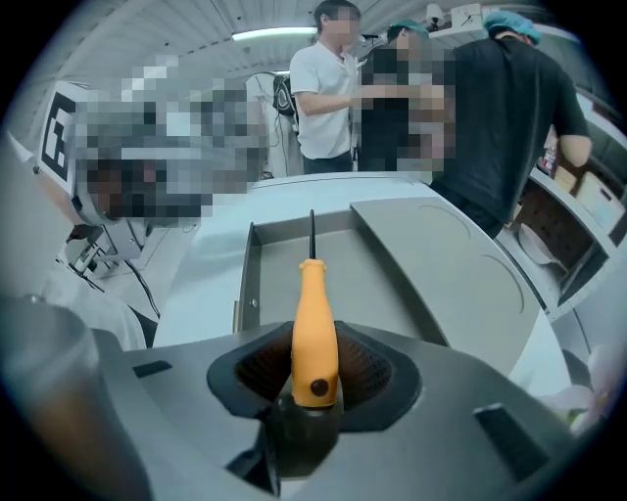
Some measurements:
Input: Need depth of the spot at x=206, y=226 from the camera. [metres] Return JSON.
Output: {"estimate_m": 0.259}
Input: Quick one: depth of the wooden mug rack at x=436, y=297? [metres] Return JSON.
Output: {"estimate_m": null}
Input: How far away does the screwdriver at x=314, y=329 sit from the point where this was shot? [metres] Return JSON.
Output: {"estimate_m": 0.084}
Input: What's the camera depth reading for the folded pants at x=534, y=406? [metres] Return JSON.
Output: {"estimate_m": null}
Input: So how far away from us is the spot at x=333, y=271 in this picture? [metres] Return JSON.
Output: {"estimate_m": 0.170}
